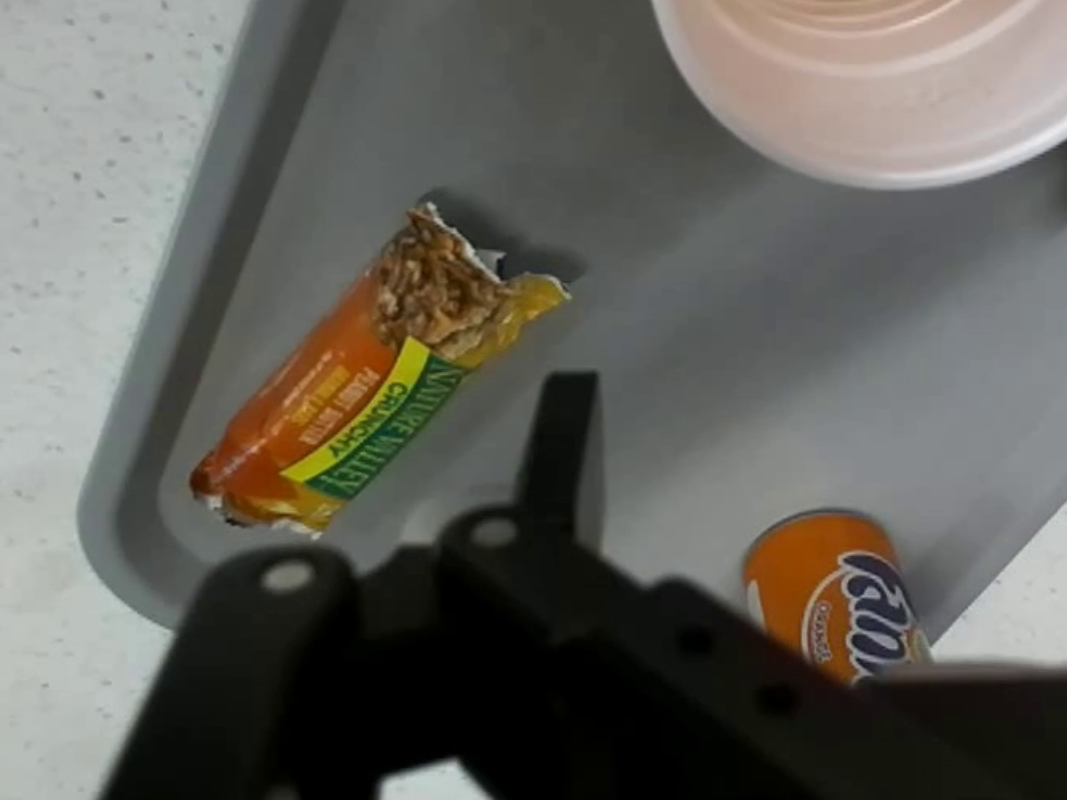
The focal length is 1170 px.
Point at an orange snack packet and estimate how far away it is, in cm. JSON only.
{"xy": [427, 315], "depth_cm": 32.3}
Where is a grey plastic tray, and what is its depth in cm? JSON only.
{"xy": [888, 355], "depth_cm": 38.6}
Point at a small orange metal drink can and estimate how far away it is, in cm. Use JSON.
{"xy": [825, 591], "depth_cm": 38.9}
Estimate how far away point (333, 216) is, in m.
0.329
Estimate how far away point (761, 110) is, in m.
0.202
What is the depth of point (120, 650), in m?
0.424
